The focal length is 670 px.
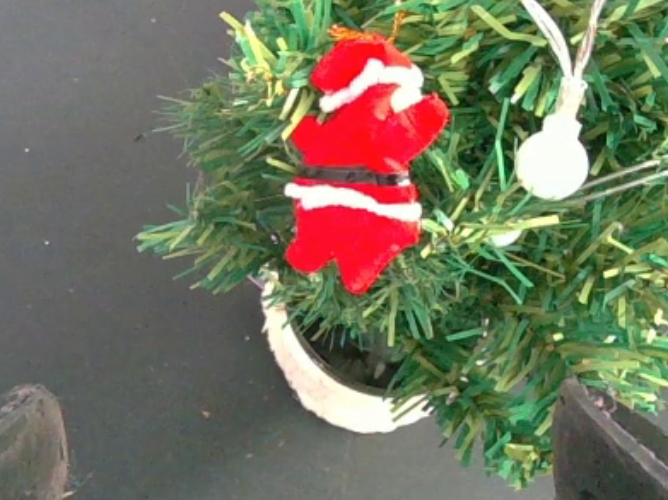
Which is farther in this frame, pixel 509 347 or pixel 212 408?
pixel 212 408

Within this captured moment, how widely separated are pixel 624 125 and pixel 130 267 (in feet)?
0.97

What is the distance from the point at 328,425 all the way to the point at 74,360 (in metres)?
0.14

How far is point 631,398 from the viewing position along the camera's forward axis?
0.17 m

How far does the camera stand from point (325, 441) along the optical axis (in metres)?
0.35

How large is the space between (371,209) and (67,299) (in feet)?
0.91

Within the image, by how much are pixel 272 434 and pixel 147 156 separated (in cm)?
19.8

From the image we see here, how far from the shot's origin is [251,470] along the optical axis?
34.0 cm

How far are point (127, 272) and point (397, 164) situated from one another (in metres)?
0.28

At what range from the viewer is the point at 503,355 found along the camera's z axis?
0.657 ft

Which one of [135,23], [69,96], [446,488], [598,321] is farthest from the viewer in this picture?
[135,23]

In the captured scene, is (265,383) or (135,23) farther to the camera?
(135,23)

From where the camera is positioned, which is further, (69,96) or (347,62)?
(69,96)

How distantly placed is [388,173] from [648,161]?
0.228 ft

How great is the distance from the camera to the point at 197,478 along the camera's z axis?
1.094 feet

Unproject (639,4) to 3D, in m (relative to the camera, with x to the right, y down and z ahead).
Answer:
(0.067, -0.054, 0.145)

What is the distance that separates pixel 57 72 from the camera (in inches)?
18.15

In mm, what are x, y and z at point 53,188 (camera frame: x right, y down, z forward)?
(-174, -38, 409)

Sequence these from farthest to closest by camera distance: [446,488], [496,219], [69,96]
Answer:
[69,96], [446,488], [496,219]

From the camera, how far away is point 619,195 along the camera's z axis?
7.04 inches

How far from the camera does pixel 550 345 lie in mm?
190

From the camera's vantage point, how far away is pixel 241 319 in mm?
382

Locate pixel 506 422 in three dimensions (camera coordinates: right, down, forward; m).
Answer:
(0.050, 0.050, 0.202)
